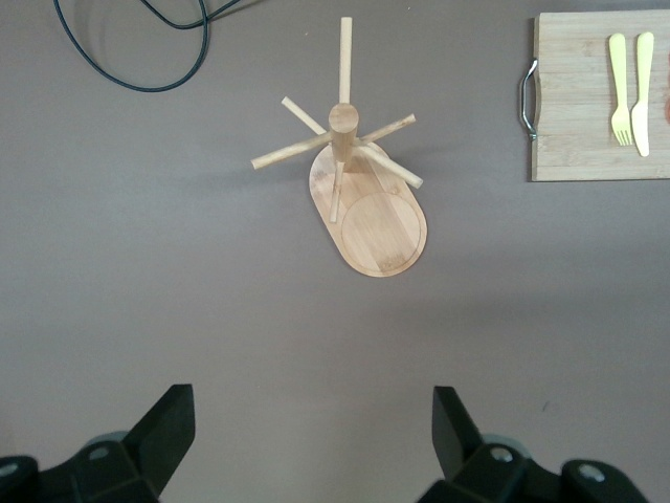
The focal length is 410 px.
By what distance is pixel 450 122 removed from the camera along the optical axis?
0.609 m

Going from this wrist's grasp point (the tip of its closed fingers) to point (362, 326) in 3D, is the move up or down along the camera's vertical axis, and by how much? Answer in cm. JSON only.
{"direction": "down", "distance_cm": 4.8}

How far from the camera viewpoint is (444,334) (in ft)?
2.092

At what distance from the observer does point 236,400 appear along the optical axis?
25.43 inches

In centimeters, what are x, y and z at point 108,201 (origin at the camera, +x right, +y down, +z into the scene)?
(-35.2, -8.3, 61.7)

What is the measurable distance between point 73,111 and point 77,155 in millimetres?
65

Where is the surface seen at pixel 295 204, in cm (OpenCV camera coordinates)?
(-6.5, -7.8, 62.0)

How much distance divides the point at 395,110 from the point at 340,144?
26.9 cm

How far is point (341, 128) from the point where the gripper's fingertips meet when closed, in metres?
0.232

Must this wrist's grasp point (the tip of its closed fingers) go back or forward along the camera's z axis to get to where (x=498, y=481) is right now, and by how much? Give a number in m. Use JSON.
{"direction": "back", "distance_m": 0.069}

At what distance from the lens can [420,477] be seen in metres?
0.659

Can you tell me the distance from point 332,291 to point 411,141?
0.847 ft

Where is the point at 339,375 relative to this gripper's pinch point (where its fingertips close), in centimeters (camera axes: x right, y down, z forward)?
(1.3, 12.7, 47.9)

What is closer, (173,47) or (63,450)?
(173,47)

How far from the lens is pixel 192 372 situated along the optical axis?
2.104 feet

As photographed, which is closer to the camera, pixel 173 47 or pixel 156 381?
pixel 173 47

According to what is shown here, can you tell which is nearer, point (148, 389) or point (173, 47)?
point (173, 47)

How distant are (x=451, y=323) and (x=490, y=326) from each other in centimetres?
6.2

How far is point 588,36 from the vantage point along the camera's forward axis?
22.87 inches

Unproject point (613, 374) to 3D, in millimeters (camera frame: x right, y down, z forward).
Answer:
(442, 190, 644)

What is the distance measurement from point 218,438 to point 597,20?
0.852 m

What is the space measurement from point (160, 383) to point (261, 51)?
0.534m

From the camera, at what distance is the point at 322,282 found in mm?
630

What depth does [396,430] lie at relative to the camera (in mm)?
652

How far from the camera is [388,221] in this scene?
61.2 cm
